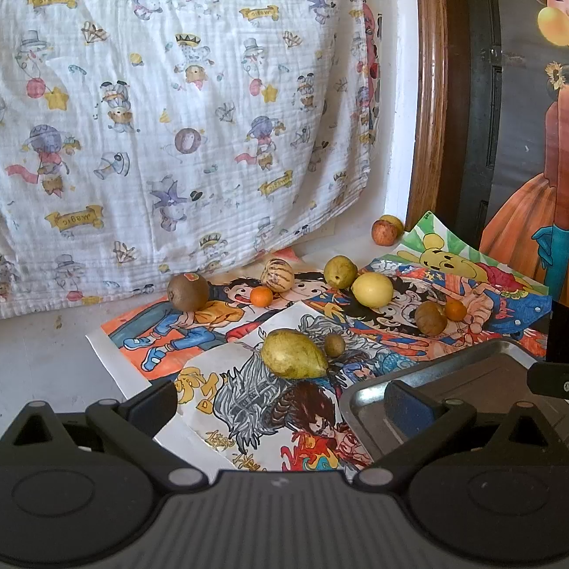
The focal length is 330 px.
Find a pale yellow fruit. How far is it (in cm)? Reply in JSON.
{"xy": [371, 289], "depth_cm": 47.3}
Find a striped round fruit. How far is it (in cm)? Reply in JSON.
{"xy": [279, 277], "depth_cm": 49.9}
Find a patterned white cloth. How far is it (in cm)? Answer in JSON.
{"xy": [116, 147], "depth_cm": 31.6}
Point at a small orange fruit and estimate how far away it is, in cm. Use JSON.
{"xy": [261, 295], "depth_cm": 47.5}
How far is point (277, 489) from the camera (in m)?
0.056
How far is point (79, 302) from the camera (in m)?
0.374
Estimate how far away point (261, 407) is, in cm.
30.9
